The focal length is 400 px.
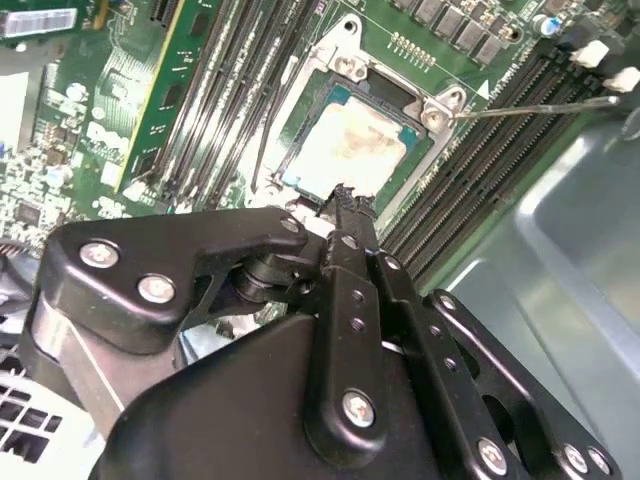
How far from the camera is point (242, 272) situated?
10.8 cm

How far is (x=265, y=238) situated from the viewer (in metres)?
0.102

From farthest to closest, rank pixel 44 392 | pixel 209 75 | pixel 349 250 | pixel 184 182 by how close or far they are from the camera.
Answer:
1. pixel 44 392
2. pixel 184 182
3. pixel 209 75
4. pixel 349 250

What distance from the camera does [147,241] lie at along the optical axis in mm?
78

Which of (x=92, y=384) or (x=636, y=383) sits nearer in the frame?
(x=92, y=384)

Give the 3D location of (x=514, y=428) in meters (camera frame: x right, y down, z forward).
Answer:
(0.047, 0.045, 0.093)

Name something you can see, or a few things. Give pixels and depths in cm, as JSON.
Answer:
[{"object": "thin locking lever", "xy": [532, 109], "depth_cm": 17.5}]

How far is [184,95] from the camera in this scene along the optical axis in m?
0.171

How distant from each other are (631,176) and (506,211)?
57mm

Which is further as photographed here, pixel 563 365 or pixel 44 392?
pixel 44 392

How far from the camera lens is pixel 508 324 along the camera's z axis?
0.592 feet

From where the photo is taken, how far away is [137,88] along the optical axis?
0.176m

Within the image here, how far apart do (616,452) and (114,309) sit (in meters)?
0.148

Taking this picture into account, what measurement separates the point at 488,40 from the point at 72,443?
293mm

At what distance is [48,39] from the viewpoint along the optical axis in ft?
0.435

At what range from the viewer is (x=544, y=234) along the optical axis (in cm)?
18.6

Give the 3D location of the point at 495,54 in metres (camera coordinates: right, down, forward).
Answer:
(0.076, -0.078, 0.168)
